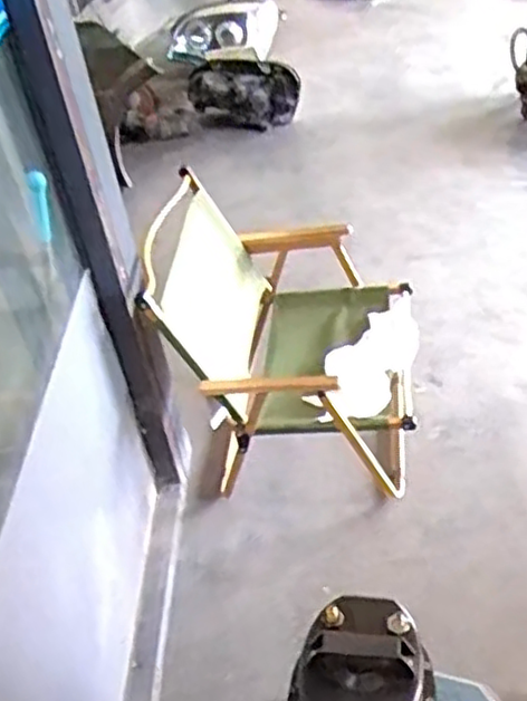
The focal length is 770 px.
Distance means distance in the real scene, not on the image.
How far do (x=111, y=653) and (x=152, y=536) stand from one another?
0.35 metres

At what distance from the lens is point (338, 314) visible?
6.491ft

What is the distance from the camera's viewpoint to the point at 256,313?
2032mm

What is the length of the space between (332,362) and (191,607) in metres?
0.64

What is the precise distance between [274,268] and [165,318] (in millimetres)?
559

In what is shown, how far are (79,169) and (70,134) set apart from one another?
0.228 feet

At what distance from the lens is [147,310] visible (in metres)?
1.52

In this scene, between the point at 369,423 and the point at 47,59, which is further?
the point at 369,423

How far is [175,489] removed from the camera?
1.88 metres

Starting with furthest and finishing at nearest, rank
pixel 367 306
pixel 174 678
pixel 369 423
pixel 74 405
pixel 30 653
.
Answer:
pixel 367 306
pixel 369 423
pixel 174 678
pixel 74 405
pixel 30 653

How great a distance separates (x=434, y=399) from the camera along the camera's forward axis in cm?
207.2

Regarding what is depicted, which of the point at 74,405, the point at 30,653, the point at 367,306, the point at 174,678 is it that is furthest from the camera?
the point at 367,306

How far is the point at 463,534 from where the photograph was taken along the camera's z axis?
5.713 feet

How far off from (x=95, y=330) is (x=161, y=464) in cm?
45.6

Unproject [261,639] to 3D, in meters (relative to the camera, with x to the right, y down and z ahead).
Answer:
(-0.006, 0.588, 1.531)

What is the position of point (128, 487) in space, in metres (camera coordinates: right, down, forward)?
(-0.277, 0.283, 1.604)

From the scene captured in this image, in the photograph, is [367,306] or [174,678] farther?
[367,306]

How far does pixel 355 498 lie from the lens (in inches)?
72.73

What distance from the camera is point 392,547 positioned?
1663 millimetres

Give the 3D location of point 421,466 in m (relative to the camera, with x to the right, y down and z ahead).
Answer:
(0.397, 0.290, 1.906)

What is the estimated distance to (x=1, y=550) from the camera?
1.04 meters

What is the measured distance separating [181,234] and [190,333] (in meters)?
0.26
